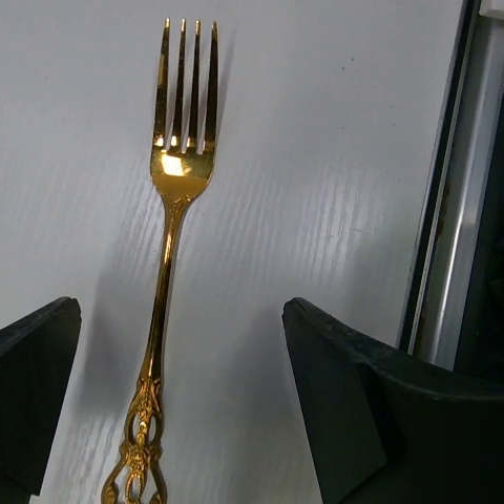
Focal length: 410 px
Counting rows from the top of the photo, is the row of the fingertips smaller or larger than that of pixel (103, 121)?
Larger.
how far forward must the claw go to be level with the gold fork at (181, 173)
About 50 mm.
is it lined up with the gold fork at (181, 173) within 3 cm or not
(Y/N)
Y.
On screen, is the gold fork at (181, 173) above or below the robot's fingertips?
Above.
